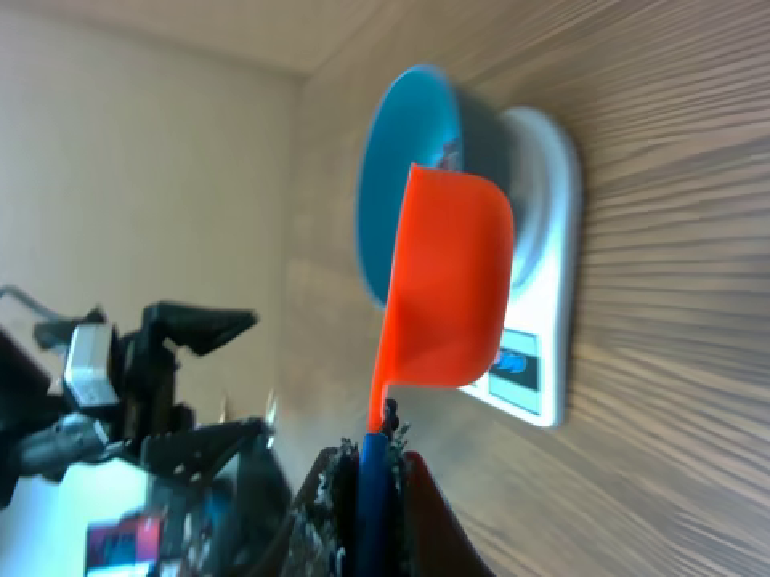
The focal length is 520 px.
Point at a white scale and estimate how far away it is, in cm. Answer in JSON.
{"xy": [522, 387], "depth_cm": 36.2}
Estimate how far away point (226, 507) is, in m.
0.382
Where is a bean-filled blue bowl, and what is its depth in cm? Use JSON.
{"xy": [435, 129], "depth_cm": 41.6}
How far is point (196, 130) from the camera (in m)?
1.002
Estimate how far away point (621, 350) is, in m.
0.307
